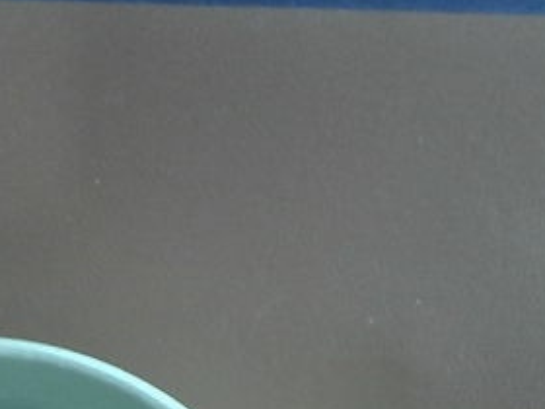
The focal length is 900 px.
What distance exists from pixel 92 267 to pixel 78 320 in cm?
1.3

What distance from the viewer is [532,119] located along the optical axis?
8.63 inches

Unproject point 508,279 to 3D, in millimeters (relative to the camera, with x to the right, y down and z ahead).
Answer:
(55, 18, 216)

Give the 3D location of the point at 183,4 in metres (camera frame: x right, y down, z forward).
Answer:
(-0.022, -0.049, 0.221)

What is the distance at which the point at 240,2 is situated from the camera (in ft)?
0.725

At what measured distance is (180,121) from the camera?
0.218 m

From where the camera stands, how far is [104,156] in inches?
8.56

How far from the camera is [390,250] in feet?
0.709

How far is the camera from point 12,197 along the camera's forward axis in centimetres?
21.6

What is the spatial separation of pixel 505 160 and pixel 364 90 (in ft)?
0.121

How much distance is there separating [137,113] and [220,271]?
0.143ft

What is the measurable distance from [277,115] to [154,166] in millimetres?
32

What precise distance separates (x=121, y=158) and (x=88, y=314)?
0.039m

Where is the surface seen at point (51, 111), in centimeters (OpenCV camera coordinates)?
(-5.4, -2.3, 21.8)

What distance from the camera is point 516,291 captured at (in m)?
0.215

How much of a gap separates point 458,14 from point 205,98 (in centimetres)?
6.4

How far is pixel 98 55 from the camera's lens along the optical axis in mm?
220

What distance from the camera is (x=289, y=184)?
217 millimetres
